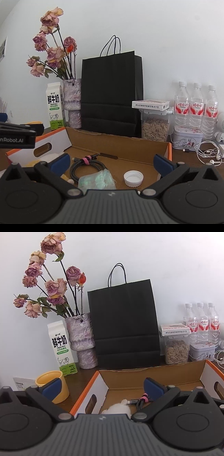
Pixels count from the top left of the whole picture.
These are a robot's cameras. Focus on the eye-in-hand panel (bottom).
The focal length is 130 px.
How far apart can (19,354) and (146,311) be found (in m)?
0.945

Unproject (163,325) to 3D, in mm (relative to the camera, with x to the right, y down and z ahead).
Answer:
(217, -81, 512)

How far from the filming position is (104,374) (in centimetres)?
36.6

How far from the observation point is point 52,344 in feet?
1.582

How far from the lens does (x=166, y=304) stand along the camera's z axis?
1.690 ft

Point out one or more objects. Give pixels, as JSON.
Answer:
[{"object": "yellow cup", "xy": [64, 390]}, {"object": "cable", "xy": [140, 401]}]

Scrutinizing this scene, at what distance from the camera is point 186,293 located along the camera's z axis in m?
0.476

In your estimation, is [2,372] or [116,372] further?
[2,372]

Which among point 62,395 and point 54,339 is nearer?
point 62,395

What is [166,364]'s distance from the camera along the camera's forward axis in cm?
47.6

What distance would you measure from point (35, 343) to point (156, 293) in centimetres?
76.0

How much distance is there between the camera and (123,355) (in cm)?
50.3

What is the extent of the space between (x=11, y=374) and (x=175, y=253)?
5.009 ft

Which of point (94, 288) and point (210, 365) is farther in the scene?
point (94, 288)

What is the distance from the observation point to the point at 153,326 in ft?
1.452

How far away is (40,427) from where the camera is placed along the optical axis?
0.043 m

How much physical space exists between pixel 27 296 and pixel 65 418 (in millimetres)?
624

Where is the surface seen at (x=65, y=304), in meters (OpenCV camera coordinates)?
(-0.181, -0.155, 0.468)
